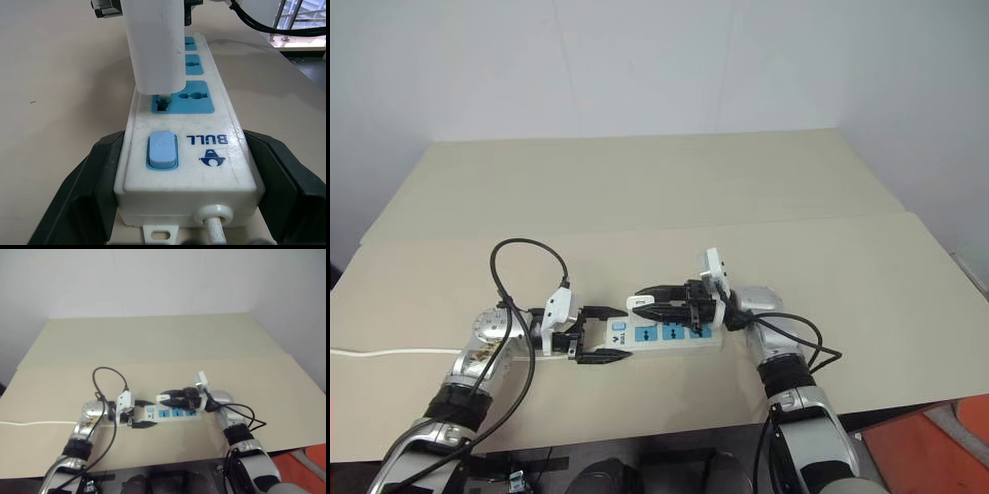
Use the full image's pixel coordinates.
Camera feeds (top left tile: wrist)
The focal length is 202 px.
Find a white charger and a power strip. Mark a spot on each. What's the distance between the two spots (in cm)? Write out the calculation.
White charger: at (154, 46), depth ≈ 7.5 cm
Power strip: at (193, 153), depth ≈ 8.4 cm
Offset in the image plane ≈ 4.4 cm
Depth offset = 8.4 - 7.5 = 0.9 cm
Distance = √(offset in the image plane² + depth offset²) = √(4.4² + 0.9²) = 4.5 cm
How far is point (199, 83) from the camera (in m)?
0.123
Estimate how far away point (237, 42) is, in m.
0.275
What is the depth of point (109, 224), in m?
0.070
